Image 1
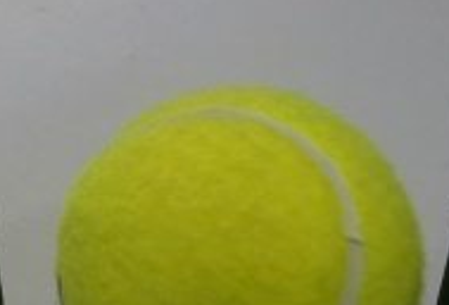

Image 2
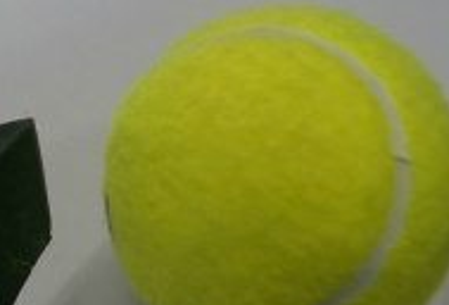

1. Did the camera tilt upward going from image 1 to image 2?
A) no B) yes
A) no
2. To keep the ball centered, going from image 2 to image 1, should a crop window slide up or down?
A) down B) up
A) down
